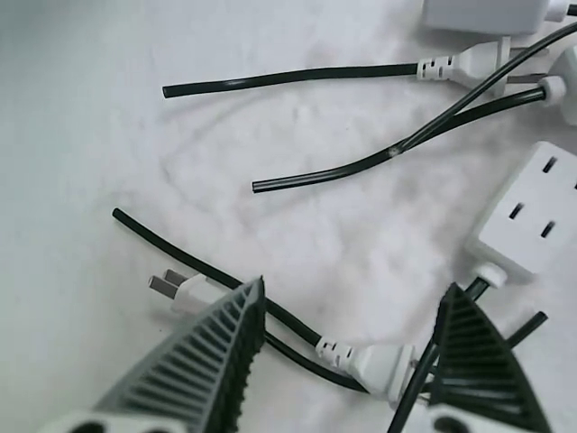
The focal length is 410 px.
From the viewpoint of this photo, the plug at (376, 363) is 155mm away.
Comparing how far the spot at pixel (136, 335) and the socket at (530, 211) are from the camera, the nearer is the socket at (530, 211).
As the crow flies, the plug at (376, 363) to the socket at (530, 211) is 79mm.
